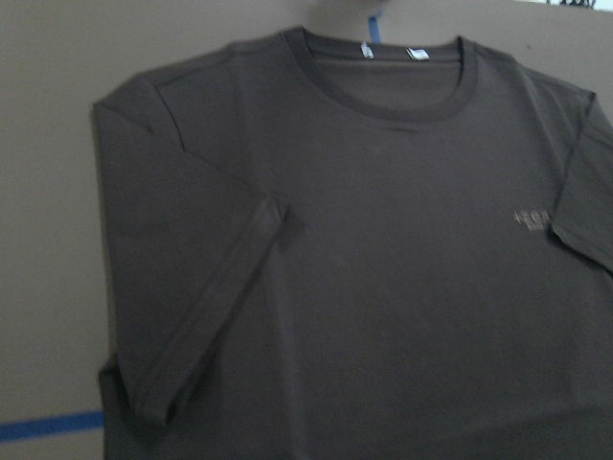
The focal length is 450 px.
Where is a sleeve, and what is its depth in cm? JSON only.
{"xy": [190, 230], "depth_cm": 30.6}
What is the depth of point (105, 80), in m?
0.343
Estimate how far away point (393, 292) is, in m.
0.321
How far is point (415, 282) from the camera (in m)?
0.329
